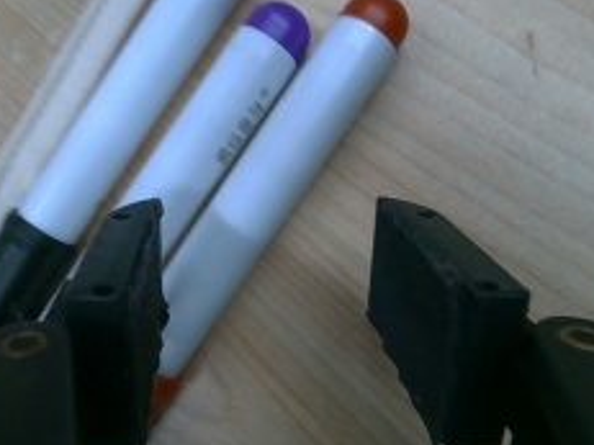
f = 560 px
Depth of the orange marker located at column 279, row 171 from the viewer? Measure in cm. 11 cm
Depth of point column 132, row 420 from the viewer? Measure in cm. 7 cm
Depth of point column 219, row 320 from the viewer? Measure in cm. 12 cm
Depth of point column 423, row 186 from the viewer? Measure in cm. 12 cm
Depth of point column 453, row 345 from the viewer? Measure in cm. 7 cm
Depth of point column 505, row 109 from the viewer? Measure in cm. 12 cm
